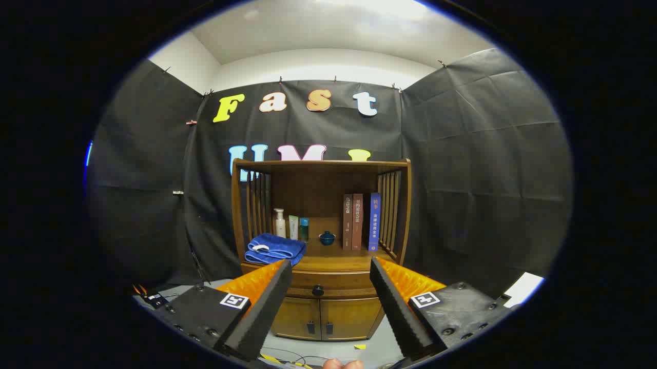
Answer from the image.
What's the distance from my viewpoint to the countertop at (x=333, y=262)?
Depth: 21.0 in.
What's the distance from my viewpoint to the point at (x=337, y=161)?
Depth: 18.4 in.
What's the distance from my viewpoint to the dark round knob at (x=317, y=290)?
Depth: 16.5 in.
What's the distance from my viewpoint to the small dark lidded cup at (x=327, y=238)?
Depth: 27.3 in.
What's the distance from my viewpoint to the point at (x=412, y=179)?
Depth: 44.2 in.
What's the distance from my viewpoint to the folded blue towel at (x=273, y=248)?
Depth: 20.3 in.
